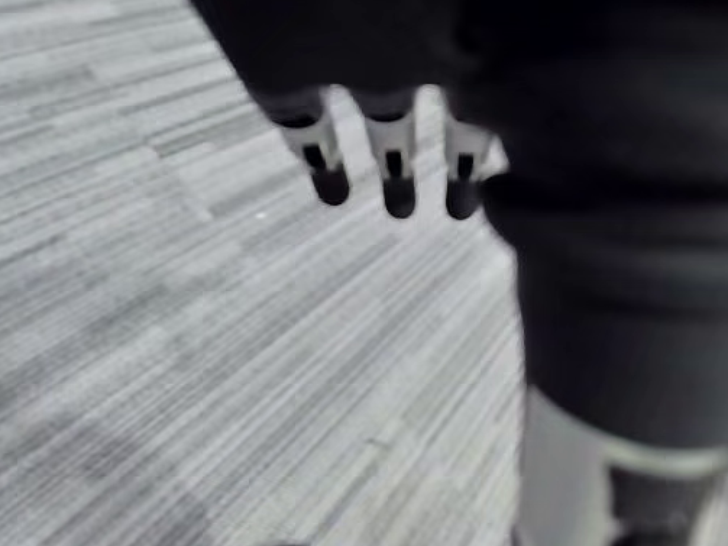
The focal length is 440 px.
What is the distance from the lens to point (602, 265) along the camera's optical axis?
0.215ft

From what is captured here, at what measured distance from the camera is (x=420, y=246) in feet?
2.318

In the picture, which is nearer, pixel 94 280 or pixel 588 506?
pixel 588 506

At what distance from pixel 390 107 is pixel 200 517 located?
0.489 m

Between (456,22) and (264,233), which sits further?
(264,233)

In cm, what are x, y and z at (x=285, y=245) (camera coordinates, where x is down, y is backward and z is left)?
(-3.8, -62.1, 10.7)

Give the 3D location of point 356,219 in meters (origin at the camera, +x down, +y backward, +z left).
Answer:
(-0.083, -0.685, 0.010)

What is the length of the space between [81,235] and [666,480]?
0.601 meters

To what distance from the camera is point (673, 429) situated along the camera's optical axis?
0.247ft

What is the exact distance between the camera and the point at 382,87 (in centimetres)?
8.3

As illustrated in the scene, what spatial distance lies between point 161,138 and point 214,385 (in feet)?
1.134

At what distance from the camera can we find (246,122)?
0.685 m

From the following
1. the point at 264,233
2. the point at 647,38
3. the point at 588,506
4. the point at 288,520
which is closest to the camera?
the point at 647,38

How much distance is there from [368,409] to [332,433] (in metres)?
0.056

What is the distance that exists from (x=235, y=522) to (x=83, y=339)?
25.2cm

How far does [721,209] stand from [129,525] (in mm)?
531

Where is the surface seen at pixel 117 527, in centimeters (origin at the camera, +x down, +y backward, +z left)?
(24.2, -43.4, 23.2)

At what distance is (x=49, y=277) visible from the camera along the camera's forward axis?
1.672ft

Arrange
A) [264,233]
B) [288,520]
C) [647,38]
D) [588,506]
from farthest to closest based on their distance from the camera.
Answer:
[264,233]
[288,520]
[588,506]
[647,38]

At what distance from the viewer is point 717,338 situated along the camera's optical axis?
64mm

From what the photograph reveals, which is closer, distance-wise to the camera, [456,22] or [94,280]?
[456,22]

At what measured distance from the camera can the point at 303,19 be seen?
2.91 inches

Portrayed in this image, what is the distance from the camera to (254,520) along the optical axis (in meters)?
0.475
